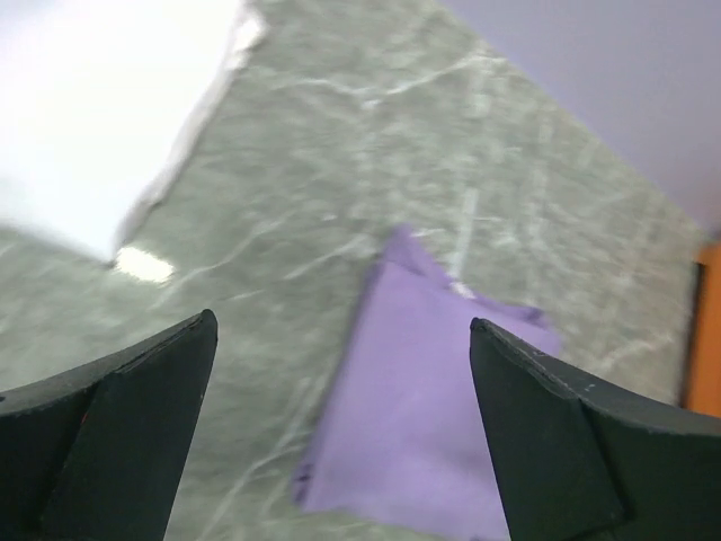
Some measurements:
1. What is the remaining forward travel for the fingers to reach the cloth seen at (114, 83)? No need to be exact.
Approx. 20 cm.
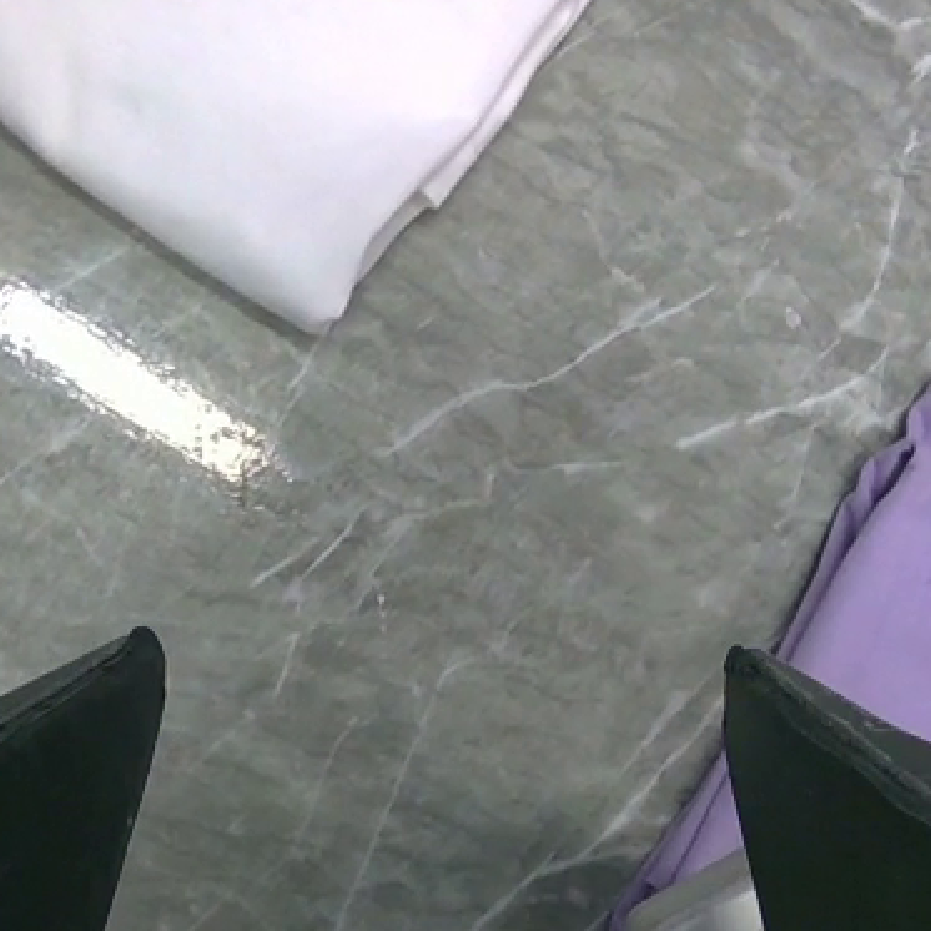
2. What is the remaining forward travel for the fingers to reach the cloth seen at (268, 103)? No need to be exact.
Approx. 18 cm.
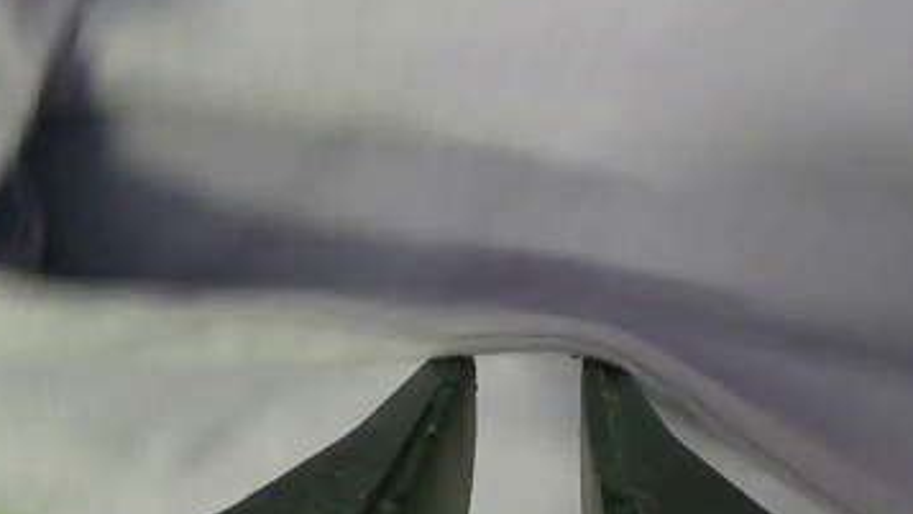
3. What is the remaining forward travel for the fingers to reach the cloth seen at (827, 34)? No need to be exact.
Approx. 3 cm.
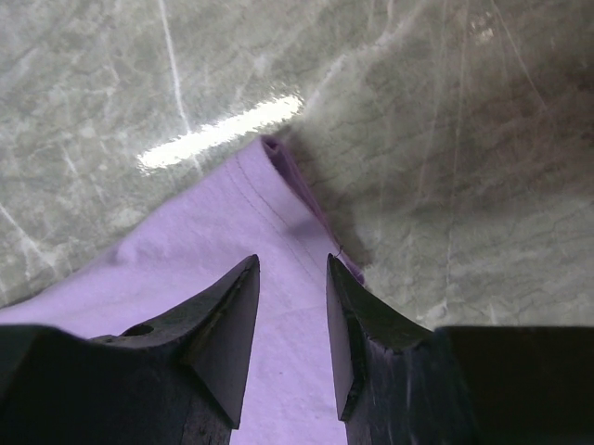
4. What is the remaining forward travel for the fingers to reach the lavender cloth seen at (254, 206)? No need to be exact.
Approx. 3 cm.
